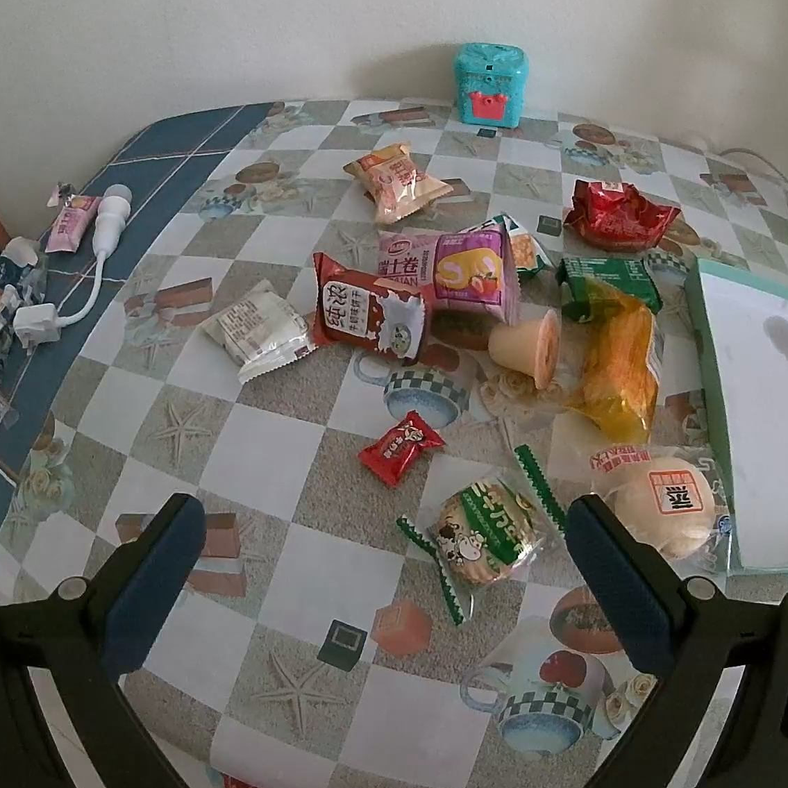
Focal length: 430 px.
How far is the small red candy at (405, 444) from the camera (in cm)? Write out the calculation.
Real span ≈ 4.0 cm
Opposite edges: (373, 472), (428, 426)
Span in the image = √((428 - 373)² + (472 - 426)²) = 72 px
Distance from the camera = focal length × real span / span in the image = 430 × 4.0 / 72 = 23.9 cm
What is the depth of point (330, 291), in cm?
26.1
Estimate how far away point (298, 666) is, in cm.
18.4
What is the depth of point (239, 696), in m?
0.174
